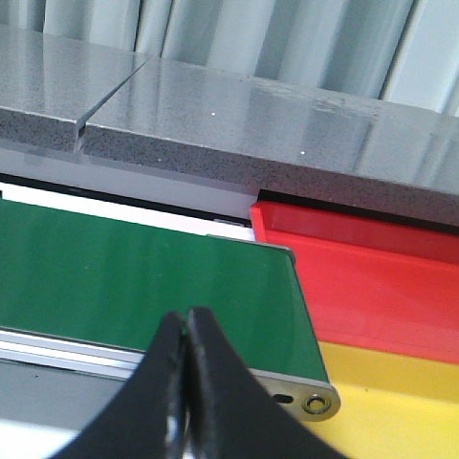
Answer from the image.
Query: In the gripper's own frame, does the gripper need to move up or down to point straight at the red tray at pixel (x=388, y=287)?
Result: Down
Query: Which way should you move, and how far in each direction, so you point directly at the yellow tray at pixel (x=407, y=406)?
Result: Right: 16 centimeters, then down: 18 centimeters
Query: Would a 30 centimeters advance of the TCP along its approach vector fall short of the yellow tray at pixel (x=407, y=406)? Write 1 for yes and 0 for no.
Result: 0
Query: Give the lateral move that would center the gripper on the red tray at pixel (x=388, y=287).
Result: Right: 21 centimeters
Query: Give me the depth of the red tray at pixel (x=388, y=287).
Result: 49 centimeters
